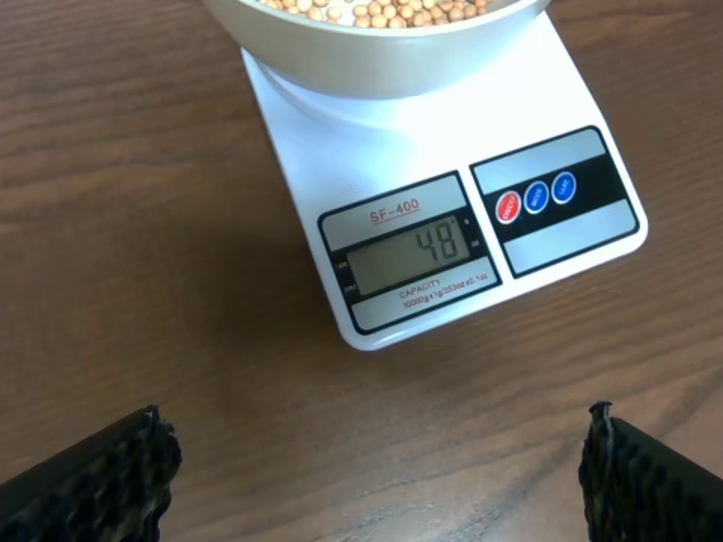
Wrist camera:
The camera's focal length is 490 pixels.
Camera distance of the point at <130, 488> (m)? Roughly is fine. The depth is 0.08 m.
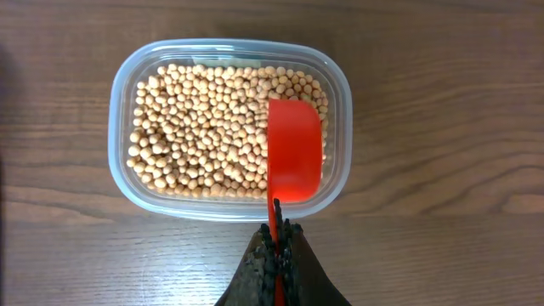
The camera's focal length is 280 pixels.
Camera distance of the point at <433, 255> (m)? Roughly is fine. The depth is 0.26 m.
